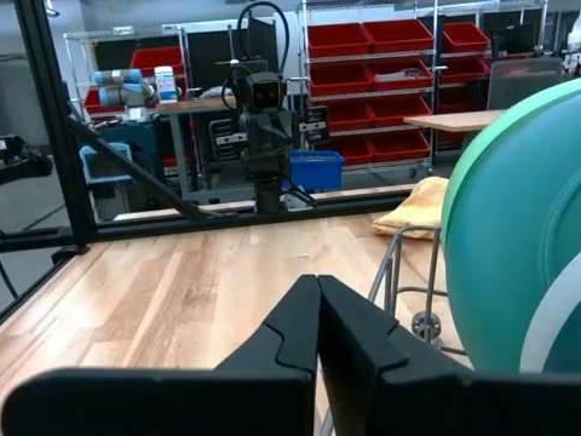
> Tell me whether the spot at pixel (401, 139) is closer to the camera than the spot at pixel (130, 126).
Nope.
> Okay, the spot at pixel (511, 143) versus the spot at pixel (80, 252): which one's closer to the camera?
The spot at pixel (511, 143).
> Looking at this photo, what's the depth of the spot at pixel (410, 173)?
404.0 centimeters.
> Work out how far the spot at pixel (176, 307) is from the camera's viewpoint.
49.1 centimeters.
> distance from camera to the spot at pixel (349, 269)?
55.2 centimeters.
